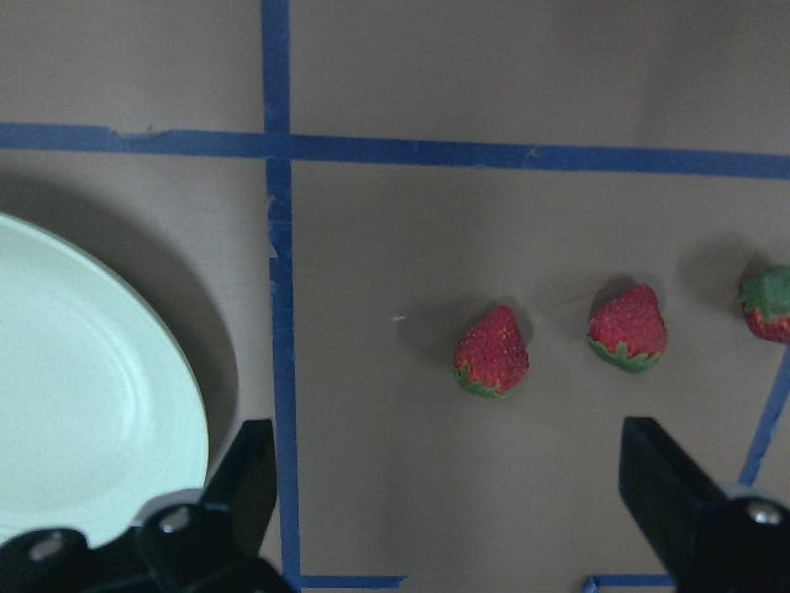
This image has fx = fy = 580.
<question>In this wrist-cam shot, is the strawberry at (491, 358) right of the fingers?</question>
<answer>Yes.</answer>
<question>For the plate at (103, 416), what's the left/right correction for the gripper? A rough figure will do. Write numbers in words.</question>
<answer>Left fifteen centimetres.</answer>
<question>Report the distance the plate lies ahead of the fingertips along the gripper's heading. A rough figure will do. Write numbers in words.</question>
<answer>Nine centimetres.</answer>
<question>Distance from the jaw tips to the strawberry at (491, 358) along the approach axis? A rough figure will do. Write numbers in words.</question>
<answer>Eight centimetres.</answer>
